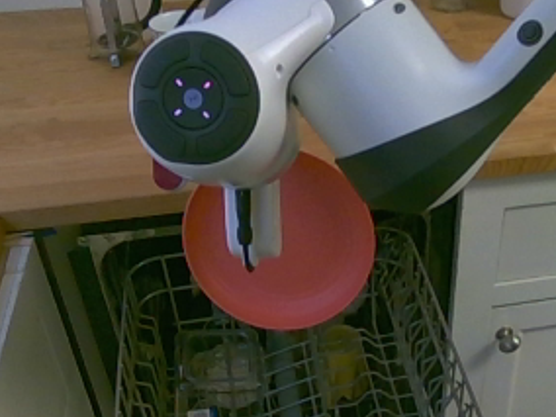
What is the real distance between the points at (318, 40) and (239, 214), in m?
0.17
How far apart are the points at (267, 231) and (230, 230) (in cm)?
2.8
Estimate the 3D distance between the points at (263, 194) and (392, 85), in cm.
18.2
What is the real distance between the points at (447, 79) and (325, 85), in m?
0.07
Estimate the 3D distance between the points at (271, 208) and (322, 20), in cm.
22.2
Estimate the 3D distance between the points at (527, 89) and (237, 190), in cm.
23.2
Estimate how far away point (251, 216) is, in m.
0.59
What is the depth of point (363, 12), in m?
0.44
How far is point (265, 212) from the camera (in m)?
0.59
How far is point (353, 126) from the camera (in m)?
0.45
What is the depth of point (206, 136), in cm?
41.0
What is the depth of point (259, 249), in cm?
59.9
